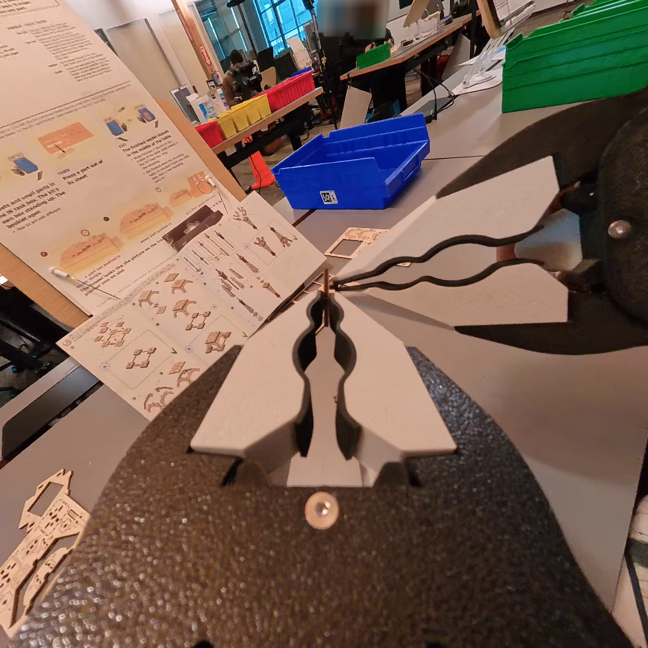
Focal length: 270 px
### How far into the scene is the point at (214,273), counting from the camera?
The point at (214,273) sits about 410 mm away.

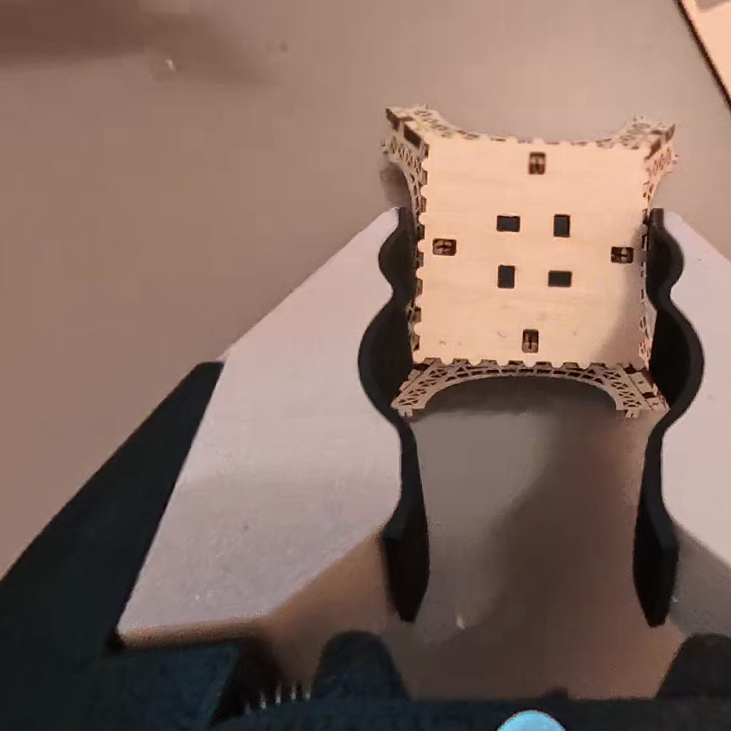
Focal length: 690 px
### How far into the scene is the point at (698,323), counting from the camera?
The point at (698,323) sits about 90 mm away.

